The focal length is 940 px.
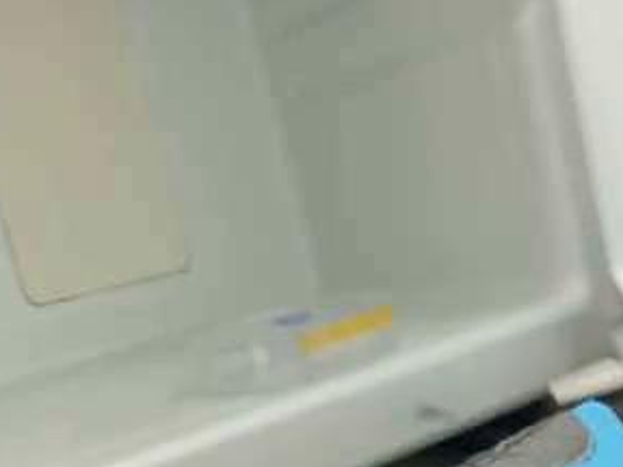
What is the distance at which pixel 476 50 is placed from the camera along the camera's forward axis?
1.508 ft

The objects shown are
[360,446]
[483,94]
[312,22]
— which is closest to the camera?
[360,446]

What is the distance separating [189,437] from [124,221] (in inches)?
11.17

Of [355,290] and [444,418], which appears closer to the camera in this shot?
[444,418]

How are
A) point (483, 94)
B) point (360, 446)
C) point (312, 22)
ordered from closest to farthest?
point (360, 446)
point (483, 94)
point (312, 22)

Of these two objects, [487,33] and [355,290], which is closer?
[487,33]

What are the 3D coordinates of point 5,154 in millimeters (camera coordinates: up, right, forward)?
(43, -170, 583)

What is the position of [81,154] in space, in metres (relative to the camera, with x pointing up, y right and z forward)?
(0.046, -0.134, 0.601)

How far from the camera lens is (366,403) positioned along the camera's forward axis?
37.3 cm

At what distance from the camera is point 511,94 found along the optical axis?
1.454ft

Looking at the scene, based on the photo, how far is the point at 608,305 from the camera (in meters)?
0.424

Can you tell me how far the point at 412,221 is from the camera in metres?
0.547

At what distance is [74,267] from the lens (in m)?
0.599

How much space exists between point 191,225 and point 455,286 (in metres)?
0.191

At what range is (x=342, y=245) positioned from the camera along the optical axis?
2.041 ft

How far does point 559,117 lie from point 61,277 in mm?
322

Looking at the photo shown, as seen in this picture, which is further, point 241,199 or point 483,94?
point 241,199

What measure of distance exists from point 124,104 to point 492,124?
0.824 feet

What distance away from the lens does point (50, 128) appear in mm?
594

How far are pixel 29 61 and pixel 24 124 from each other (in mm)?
36

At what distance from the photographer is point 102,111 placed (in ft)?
1.989

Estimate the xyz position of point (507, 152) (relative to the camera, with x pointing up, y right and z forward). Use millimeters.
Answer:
(40, 95, 456)

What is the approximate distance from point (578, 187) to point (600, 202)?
0.043 feet
